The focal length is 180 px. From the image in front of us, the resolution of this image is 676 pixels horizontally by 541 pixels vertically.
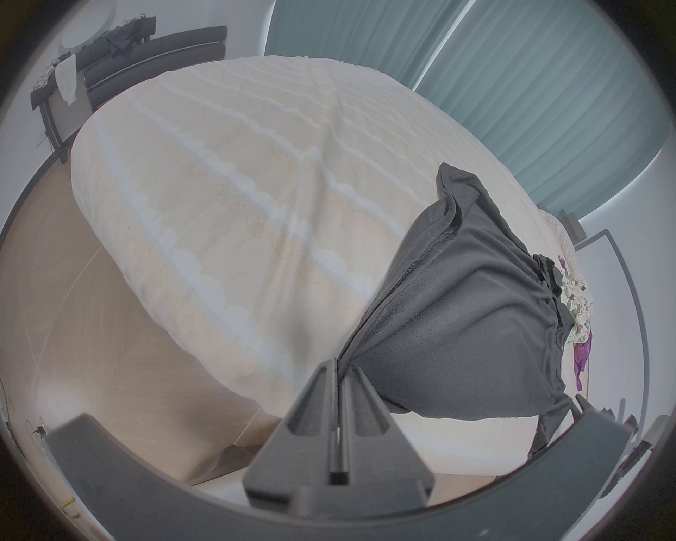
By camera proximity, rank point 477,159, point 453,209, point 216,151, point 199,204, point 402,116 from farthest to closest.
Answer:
1. point 477,159
2. point 402,116
3. point 453,209
4. point 216,151
5. point 199,204

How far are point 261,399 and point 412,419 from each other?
11.0 centimetres

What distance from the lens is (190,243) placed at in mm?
105

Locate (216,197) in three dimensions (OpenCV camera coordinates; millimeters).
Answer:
(-96, -57, 123)

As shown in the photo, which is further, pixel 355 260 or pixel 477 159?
pixel 477 159

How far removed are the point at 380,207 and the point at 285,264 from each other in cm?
11.3

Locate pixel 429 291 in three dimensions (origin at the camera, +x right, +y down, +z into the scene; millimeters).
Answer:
(73, 17, 136)

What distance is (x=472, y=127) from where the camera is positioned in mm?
954

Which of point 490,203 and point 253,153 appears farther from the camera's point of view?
point 490,203

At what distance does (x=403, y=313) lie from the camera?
0.406ft

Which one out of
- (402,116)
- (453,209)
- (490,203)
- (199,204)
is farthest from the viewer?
(402,116)

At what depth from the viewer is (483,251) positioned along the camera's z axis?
196 millimetres

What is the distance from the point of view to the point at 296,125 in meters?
0.193

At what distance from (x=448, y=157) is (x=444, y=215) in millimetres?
281

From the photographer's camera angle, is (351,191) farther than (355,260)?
Yes

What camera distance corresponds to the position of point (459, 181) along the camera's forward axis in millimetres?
260

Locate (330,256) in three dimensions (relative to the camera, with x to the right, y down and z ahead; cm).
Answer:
(-0.5, -1.0, 13.6)

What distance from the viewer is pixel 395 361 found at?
0.379ft

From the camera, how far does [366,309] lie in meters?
0.128

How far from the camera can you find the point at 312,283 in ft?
0.404

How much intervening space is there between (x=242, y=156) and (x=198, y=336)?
16.2cm

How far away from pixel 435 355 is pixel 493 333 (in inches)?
3.83

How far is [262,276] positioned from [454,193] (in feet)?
0.912
